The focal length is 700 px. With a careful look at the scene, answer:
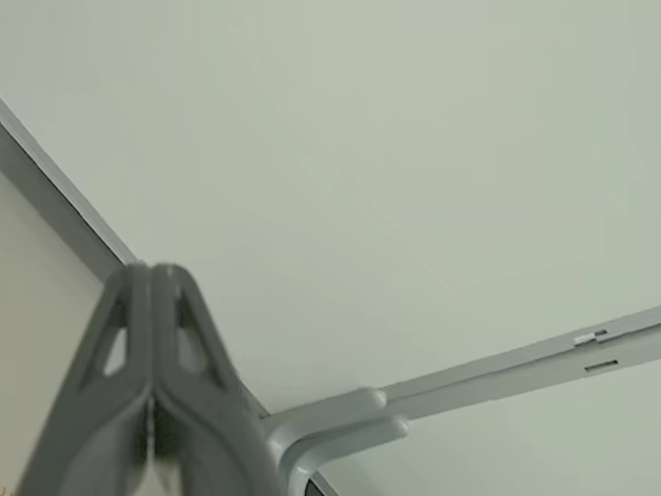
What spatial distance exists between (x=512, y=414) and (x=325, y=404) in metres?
0.230

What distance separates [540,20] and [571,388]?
481mm

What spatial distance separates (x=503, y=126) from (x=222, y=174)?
0.266 meters

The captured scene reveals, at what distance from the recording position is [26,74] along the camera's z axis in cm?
64.6

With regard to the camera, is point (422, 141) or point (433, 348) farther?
point (433, 348)

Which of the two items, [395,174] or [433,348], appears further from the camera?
[433,348]

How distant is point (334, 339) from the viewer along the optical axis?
2.912 feet

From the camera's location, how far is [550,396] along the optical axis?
956mm

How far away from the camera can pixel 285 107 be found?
68.8 centimetres

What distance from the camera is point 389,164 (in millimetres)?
735

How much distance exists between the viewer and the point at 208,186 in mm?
739

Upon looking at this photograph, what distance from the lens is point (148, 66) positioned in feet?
2.135

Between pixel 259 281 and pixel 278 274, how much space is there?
2.4 cm

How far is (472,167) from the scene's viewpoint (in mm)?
741

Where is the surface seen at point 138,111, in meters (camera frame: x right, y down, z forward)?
(-0.186, -0.138, 0.680)

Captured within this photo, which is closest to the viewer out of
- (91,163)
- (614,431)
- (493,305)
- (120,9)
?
(120,9)

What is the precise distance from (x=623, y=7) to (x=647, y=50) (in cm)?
4.7

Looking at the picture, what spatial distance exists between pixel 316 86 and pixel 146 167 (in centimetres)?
19.4

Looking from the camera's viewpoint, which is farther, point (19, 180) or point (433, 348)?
point (433, 348)

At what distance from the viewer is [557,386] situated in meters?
0.946

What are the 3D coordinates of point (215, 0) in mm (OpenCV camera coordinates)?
(-98, -220, 616)

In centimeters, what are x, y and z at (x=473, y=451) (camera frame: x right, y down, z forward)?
(18.7, 27.4, 102.8)

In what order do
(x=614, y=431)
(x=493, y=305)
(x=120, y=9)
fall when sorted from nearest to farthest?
(x=120, y=9) < (x=493, y=305) < (x=614, y=431)
